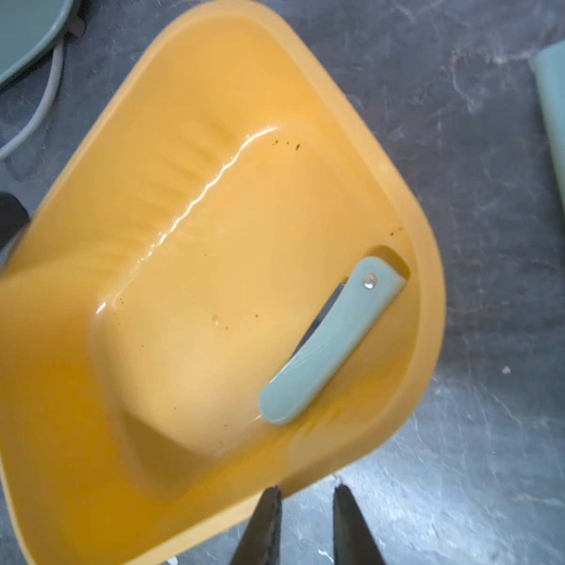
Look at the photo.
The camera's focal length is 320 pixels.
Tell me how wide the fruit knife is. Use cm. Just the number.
2.2

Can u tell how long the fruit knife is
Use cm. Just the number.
9.8

